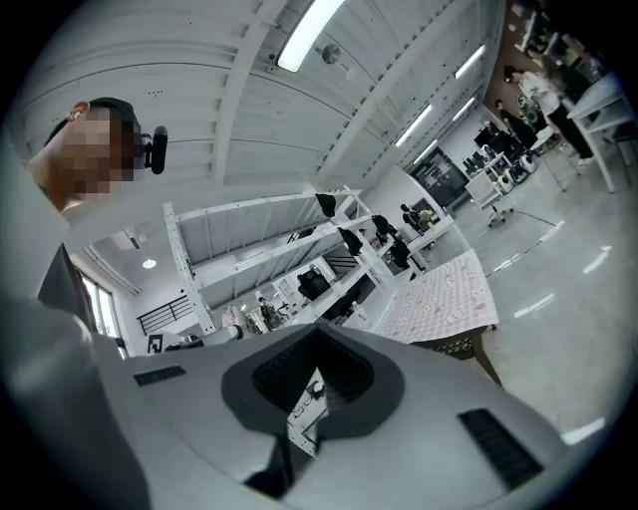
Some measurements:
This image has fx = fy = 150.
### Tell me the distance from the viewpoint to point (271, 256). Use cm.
Maybe 84.4 centimetres.

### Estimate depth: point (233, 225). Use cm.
It's 106.2 centimetres away.

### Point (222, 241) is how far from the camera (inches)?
That's 44.3 inches.

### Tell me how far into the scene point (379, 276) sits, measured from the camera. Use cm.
Roughly 211.6 centimetres.

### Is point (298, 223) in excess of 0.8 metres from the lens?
Yes.

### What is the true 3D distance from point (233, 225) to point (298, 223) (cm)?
The distance is about 84.1 centimetres.

